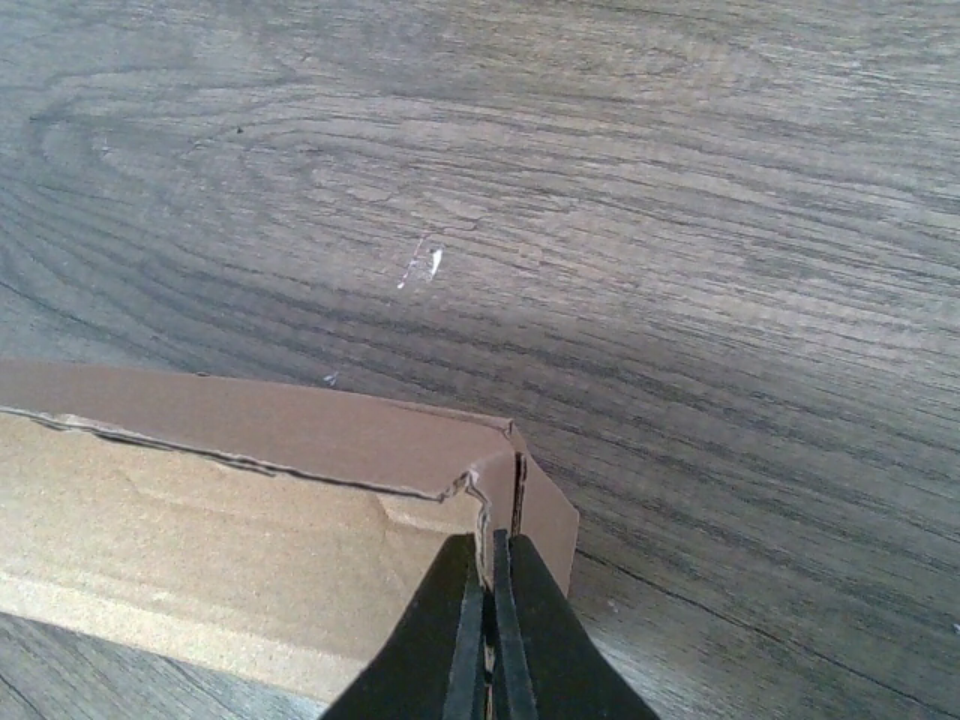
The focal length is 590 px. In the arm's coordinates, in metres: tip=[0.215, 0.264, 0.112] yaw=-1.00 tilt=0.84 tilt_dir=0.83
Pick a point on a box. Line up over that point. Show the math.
Box: pixel (248, 528)
Going straight down, the gripper lands at: (486, 571)
Gap right in the picture ~ -0.052 m
Gap up in the picture ~ 0.008 m
Picture right, in the arm's axes = (cos(yaw), sin(yaw)) = (cos(-1.00), sin(-1.00)) = (0.540, -0.841)
Picture up, in the arm's axes = (-sin(yaw), cos(yaw)) = (0.841, 0.540)
Move = gap right * picture right + gap up * picture up = -0.052 * (0.540, -0.841) + 0.008 * (0.841, 0.540) = (-0.021, 0.048) m
New position = tip + move = (0.215, 0.264) + (-0.021, 0.048) = (0.194, 0.312) m
Length of the move = sqrt((-0.021)**2 + 0.048**2) = 0.052 m
Lined up already (within 0.02 m)? 0.052 >= 0.02, so no
